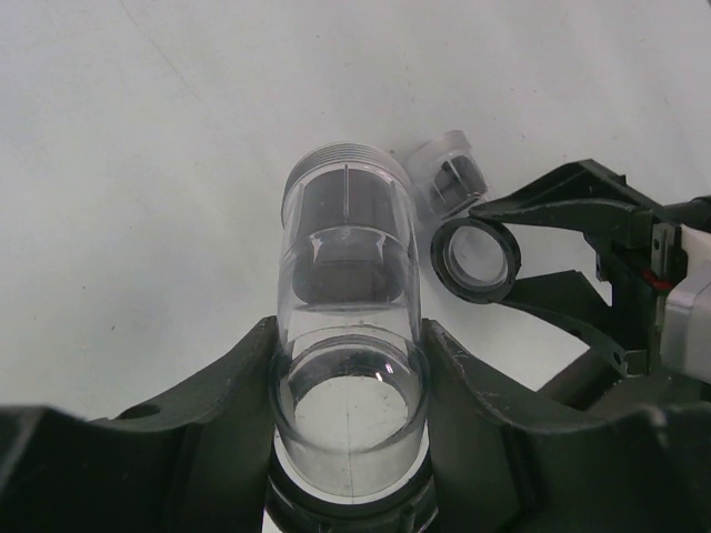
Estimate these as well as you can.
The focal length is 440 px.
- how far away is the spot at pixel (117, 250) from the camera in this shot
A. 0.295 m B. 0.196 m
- A
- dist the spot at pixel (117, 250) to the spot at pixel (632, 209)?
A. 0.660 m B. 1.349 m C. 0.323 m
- C
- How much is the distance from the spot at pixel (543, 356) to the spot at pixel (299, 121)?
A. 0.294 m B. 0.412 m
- A
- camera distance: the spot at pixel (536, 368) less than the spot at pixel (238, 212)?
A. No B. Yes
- A
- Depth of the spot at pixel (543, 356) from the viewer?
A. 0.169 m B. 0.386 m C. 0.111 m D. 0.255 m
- B
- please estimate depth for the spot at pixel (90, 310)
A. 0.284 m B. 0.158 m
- A
